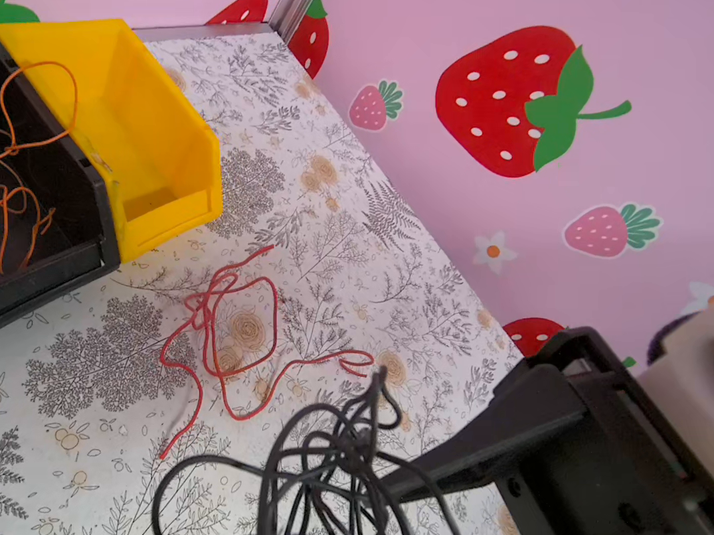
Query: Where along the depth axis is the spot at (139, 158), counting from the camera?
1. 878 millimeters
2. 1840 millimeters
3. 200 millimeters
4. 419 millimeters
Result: 4
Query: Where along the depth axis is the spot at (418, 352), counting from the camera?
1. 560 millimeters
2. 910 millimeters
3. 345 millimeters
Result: 1
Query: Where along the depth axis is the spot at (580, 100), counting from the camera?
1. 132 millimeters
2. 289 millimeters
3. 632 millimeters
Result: 3
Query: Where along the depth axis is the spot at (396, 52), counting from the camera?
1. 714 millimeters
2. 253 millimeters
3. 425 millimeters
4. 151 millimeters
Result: 1
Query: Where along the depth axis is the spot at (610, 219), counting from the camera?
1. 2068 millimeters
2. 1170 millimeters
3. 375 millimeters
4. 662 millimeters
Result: 4
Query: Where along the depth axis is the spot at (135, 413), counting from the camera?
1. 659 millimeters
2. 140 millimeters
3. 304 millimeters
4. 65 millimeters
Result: 3
